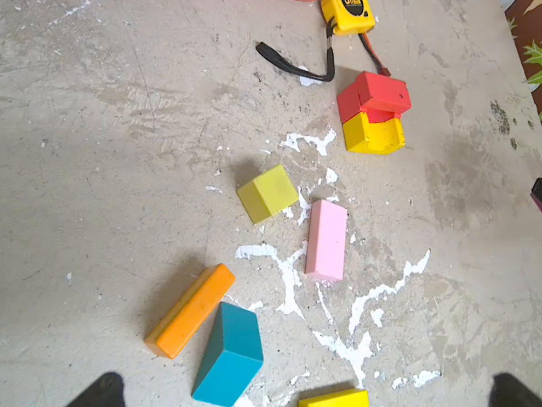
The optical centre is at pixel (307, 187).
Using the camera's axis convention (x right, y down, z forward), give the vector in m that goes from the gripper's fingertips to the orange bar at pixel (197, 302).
-0.066, 0.014, 0.129

